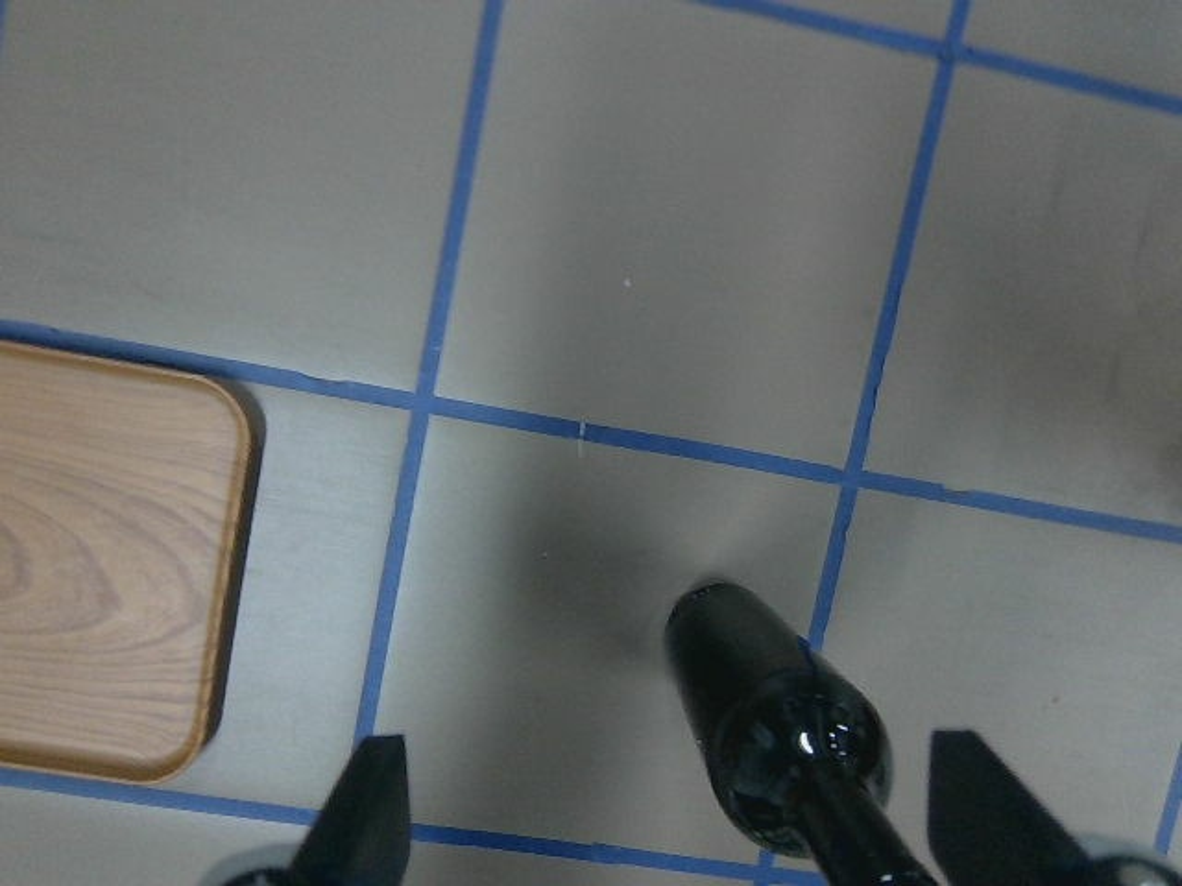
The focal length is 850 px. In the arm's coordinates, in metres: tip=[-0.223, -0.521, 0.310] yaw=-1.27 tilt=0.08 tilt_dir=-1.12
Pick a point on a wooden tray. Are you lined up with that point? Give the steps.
Wooden tray: pixel (130, 460)
Where the gripper would land: (576, 497)
Offset right in the image ≈ -0.235 m
Offset up in the image ≈ 0.026 m
Image right, in the arm's axes = (cos(yaw), sin(yaw)) = (cos(-1.27), sin(-1.27)) = (0.296, -0.955)
Image up, in the arm's axes = (-sin(yaw), cos(yaw)) = (0.955, 0.296)
Move = offset right · image right + offset up · image up = -0.235 · (0.296, -0.955) + 0.026 · (0.955, 0.296) = (-0.045, 0.232) m
Target = tip + move = (-0.223, -0.521) + (-0.045, 0.232) = (-0.268, -0.289) m
Length of the move = √((-0.045)² + 0.232²) = 0.236 m
Lined up (within 0.02 m)? 0.236 ≥ 0.02, so no
